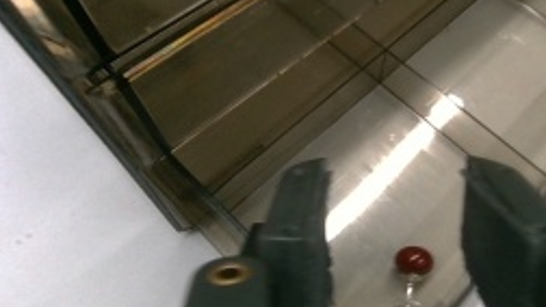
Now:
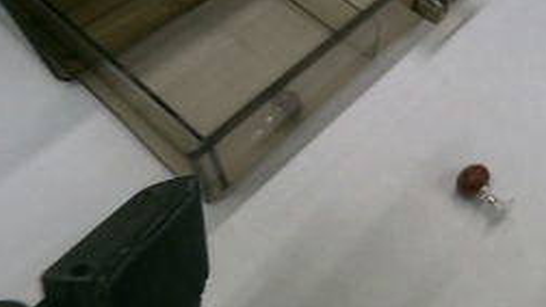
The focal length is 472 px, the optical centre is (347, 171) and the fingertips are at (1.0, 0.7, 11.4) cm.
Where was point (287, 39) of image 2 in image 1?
[426, 173]
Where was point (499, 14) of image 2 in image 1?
out of view
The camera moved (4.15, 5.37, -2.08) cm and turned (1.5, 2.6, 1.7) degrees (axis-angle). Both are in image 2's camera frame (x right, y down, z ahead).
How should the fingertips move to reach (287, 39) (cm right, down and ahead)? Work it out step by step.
Same point in image 1: (426, 173)
Lens distortion: small
With the camera's turn undone = (426, 173) rotated by (-1.5, -2.6, -1.7) degrees = (404, 183)
Disparity in y = 183 - 39 = 144 px
Pixels from centre = 183 - 171 = 12 px
Depth = (focal length * move down - pixels from centre * move ahead) / disparity = (472 * 5.37 - 12 * (-2.08)) / 144 = (2534.64 - (-24.96)) / 144 = 2559.6 / 144 = 17.8 cm
Right of the camera = (x - centre x) * depth / focal length = (287 - 347) * 17.8 / 472 = -2.3 cm
Down from the camera = (y - centre y) * depth / focal length = (39 - 171) * 17.8 / 472 = -5.0 cm
Offset = (right, down, depth) - fingertips = (-2.3, -5.0, 17.8) - (1.0, 0.7, 11.4) = (-3.3, -5.7, 6.4) cm
Between the fingers? no
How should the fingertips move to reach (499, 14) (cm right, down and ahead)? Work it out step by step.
Same point in image 1: out of view, so can't triangulate
Depth ~ 19.0 cm
Right of the camera = (x - centre x) * depth / focal length = (499 - 347) * 19.0 / 472 = 6.1 cm
Down from the camera = (y - centre y) * depth / focal length = (14 - 171) * 19.0 / 472 = -6.3 cm
Offset = (right, down, depth) - fingertips = (6.1, -6.3, 19.0) - (1.0, 0.7, 11.4) = (5.1, -7.0, 7.6) cm
Between the fingers? no
